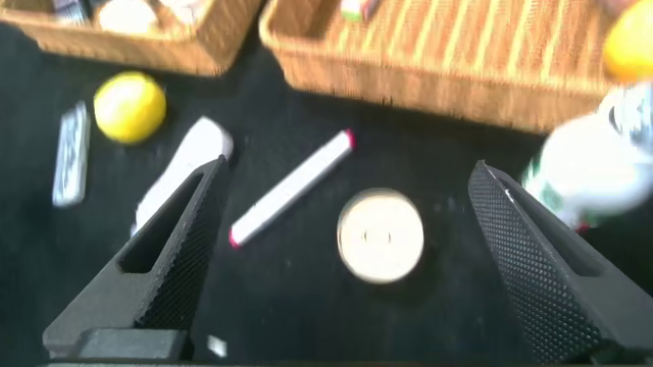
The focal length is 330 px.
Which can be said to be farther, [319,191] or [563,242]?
[319,191]

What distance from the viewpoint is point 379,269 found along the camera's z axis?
0.25 metres

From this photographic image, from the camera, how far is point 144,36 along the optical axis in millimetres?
371

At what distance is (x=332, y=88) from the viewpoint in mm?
343

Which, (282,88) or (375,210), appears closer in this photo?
(375,210)

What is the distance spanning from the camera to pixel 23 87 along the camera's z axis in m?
0.52

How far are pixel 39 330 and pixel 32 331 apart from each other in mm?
10

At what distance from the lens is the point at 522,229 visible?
9.2 cm

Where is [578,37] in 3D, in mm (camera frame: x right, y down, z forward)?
(228, -135, 294)

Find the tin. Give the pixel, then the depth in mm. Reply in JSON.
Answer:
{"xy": [380, 234], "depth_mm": 258}

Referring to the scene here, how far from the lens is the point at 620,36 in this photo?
245 millimetres

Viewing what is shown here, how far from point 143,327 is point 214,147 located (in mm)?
292

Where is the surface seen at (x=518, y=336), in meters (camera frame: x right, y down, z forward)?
(0.142, 0.110, 0.240)

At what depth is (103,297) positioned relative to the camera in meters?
0.07

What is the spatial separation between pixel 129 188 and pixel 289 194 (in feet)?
0.70

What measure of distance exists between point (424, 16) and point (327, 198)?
218 millimetres

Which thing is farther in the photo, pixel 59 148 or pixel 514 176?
pixel 59 148

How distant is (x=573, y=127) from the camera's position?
176mm
